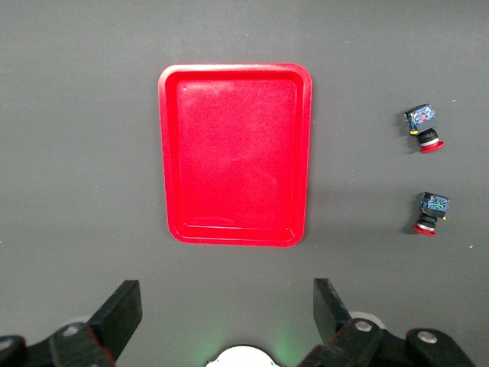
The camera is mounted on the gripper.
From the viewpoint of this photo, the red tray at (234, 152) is 561 millimetres away.
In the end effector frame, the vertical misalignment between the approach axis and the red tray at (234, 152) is 92 millimetres up.
